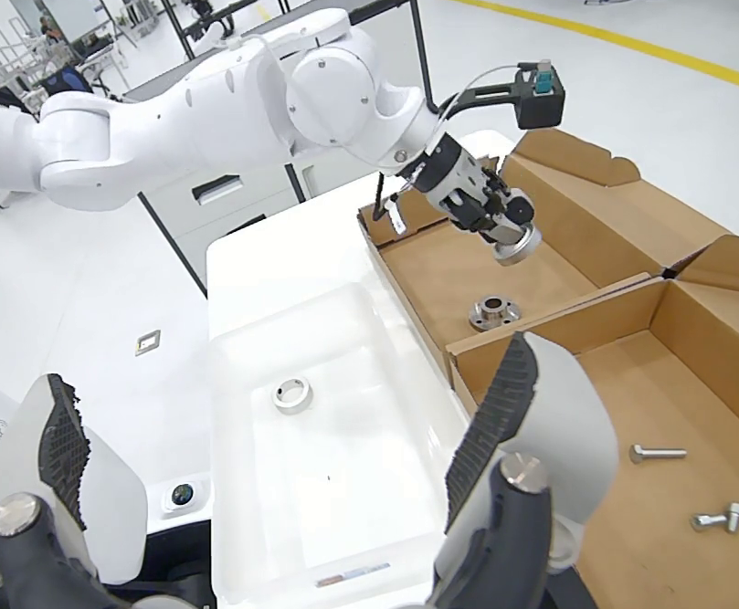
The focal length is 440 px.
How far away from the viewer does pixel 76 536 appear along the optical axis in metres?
0.069

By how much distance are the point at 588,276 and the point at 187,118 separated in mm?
471

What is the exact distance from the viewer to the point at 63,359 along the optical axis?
201.8cm

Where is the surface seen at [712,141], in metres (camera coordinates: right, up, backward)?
(1.331, 0.631, -1.896)

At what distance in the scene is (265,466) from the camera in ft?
1.541

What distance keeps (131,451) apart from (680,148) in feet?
8.013

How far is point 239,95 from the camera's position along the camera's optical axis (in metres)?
0.373

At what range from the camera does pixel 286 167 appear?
112.4cm

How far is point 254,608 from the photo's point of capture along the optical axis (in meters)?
0.360

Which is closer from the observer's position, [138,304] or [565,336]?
[565,336]

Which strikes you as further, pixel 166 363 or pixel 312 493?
pixel 166 363

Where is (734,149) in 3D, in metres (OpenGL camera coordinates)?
(1.372, 0.583, -1.831)

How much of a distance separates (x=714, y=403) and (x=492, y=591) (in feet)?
1.496

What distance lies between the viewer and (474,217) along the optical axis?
1.510 ft

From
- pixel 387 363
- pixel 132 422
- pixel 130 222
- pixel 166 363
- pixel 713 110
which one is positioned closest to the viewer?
pixel 387 363

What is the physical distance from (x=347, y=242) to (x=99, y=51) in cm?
521.9

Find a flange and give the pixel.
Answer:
[487,312]

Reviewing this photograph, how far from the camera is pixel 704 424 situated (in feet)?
1.319
